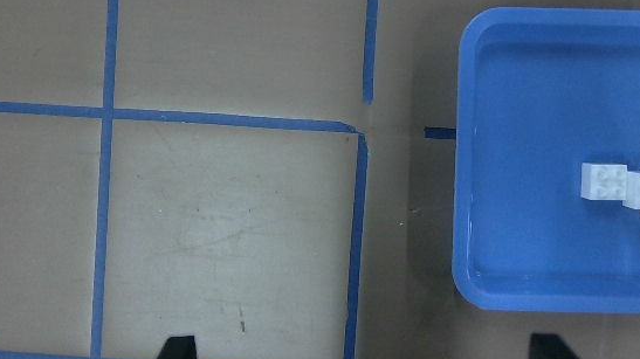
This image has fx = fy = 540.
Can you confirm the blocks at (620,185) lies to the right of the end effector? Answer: Yes.
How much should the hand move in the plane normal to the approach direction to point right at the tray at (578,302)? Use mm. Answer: Move the gripper 213 mm right and 118 mm down.
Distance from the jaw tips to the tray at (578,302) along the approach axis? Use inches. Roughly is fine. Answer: About 12 in.
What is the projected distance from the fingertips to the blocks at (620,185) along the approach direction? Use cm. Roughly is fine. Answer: About 33 cm, forward only.
